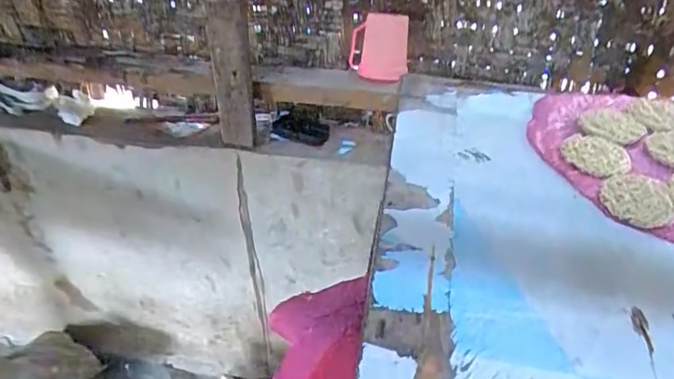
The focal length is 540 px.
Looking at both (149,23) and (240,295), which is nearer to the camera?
(149,23)

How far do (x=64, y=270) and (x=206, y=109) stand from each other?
1.922ft

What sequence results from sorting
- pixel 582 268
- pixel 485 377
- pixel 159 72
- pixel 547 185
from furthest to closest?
1. pixel 159 72
2. pixel 547 185
3. pixel 582 268
4. pixel 485 377

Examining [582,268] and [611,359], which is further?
[582,268]

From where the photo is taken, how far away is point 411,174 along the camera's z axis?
58.7 centimetres

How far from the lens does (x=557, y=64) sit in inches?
37.60

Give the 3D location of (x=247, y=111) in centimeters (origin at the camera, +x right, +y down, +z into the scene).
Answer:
(-16.8, -14.5, 101.4)

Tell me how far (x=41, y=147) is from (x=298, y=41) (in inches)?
21.98

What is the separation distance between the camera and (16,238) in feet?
4.120

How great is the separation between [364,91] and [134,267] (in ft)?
2.314

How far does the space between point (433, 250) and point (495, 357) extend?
0.384ft

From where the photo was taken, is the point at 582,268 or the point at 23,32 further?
the point at 23,32

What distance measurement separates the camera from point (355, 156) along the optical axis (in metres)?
1.001

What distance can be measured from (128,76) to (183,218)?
1.001ft

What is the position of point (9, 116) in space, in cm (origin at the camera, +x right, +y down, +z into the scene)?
(-65.5, -14.7, 110.3)

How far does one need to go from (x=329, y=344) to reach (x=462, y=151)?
0.973ft

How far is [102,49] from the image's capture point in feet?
3.540

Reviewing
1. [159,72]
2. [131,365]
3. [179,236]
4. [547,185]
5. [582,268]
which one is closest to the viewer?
[582,268]

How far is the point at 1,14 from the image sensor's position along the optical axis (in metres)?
1.063

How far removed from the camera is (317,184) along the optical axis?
1021mm

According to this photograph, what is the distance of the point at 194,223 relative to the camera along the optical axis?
1154mm

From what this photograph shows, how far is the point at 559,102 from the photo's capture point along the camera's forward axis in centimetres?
71.8

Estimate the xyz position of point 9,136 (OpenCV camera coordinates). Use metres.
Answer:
(-0.653, -0.105, 1.099)
